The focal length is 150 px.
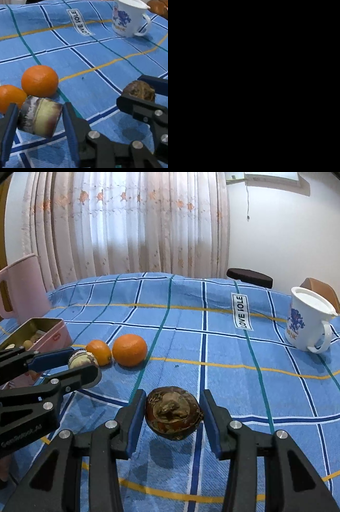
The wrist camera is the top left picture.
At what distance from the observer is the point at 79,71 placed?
0.776 feet

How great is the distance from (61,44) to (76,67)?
0.260 feet

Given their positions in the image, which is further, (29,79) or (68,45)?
(68,45)

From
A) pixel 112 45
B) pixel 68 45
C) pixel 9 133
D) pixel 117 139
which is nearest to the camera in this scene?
pixel 9 133

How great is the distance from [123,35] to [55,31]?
18.6 centimetres

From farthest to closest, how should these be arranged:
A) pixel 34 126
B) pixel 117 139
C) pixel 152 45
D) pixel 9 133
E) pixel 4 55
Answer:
pixel 152 45 → pixel 4 55 → pixel 117 139 → pixel 34 126 → pixel 9 133

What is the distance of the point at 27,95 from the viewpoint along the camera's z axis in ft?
0.564

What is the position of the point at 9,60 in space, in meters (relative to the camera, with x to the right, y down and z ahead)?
(-0.125, -0.040, 0.228)

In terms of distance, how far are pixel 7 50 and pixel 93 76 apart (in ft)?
0.540

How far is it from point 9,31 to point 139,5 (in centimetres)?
32.5

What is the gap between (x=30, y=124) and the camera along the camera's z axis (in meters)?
0.106

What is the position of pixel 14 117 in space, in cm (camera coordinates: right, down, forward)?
(-4.7, 2.5, 9.4)

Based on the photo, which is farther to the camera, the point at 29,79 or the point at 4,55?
the point at 4,55

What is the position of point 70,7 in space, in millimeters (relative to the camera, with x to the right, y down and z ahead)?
(-26, -202, 354)

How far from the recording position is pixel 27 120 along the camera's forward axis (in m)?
0.106

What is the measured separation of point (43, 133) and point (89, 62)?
17.1 centimetres

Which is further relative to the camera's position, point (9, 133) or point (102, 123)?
point (102, 123)

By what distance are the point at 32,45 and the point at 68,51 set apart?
7.2 cm

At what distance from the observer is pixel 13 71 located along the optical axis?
8.27 inches

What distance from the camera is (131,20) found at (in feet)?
1.126

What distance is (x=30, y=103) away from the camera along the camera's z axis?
4.36 inches

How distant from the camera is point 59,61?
0.246m

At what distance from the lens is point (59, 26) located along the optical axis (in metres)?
0.333
